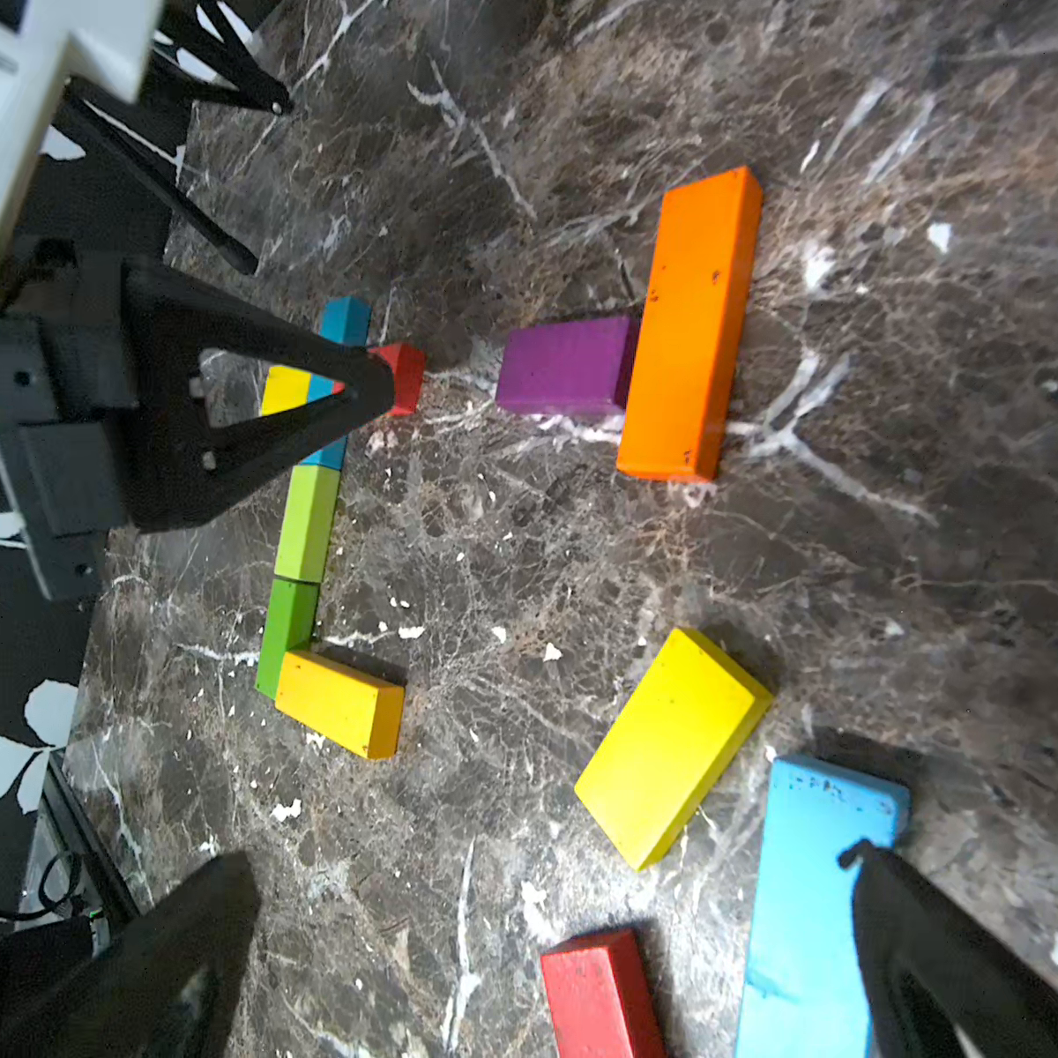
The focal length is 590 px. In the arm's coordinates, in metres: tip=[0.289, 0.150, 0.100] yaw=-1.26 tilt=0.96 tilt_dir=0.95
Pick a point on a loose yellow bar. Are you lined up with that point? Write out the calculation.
Loose yellow bar: at (674, 742)
Where the gripper would land, going straight down: (762, 810)
Error right in the picture ≈ -0.018 m
Error up in the picture ≈ 0.017 m
Picture right, in the arm's axes = (cos(yaw), sin(yaw)) = (cos(-1.26), sin(-1.26)) = (0.306, -0.952)
Picture up, in the arm's axes = (-sin(yaw), cos(yaw)) = (0.952, 0.306)
Move = error right × picture right + error up × picture up = -0.018 × (0.306, -0.952) + 0.017 × (0.952, 0.306) = (0.011, 0.022) m
Goal = tip + move = (0.289, 0.150) + (0.011, 0.022) = (0.300, 0.172) m
Length of the move = √(0.011² + 0.022²) = 0.025 m
Lined up (within 0.02 m)? 0.025 ≥ 0.02, so no
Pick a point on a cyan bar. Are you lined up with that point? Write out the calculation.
Cyan bar: at (811, 905)
Where the gripper would land, going straight down: (762, 810)
Error right in the picture ≈ 0.016 m
Error up in the picture ≈ -0.017 m
Picture right, in the arm's axes = (cos(yaw), sin(yaw)) = (cos(-1.26), sin(-1.26)) = (0.306, -0.952)
Picture up, in the arm's axes = (-sin(yaw), cos(yaw)) = (0.952, 0.306)
Move = error right × picture right + error up × picture up = 0.016 × (0.306, -0.952) + (-0.017) × (0.952, 0.306) = (-0.011, -0.020) m
Goal = tip + move = (0.289, 0.150) + (-0.011, -0.020) = (0.278, 0.130) m
Length of the move = √((-0.011)² + (-0.020)²) = 0.023 m
Lined up (within 0.02 m)? 0.023 ≥ 0.02, so no
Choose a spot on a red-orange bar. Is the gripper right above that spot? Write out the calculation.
Red-orange bar: at (595, 994)
Where the gripper would land, going straight down: (762, 810)
Error right in the picture ≈ -0.049 m
Error up in the picture ≈ -0.051 m
Picture right, in the arm's axes = (cos(yaw), sin(yaw)) = (cos(-1.26), sin(-1.26)) = (0.306, -0.952)
Picture up, in the arm's axes = (-sin(yaw), cos(yaw)) = (0.952, 0.306)
Move = error right × picture right + error up × picture up = -0.049 × (0.306, -0.952) + (-0.051) × (0.952, 0.306) = (-0.064, 0.031) m
Goal = tip + move = (0.289, 0.150) + (-0.064, 0.031) = (0.225, 0.181) m
Length of the move = √((-0.064)² + 0.031²) = 0.071 m
Lined up (within 0.02 m)? 0.071 ≥ 0.02, so no
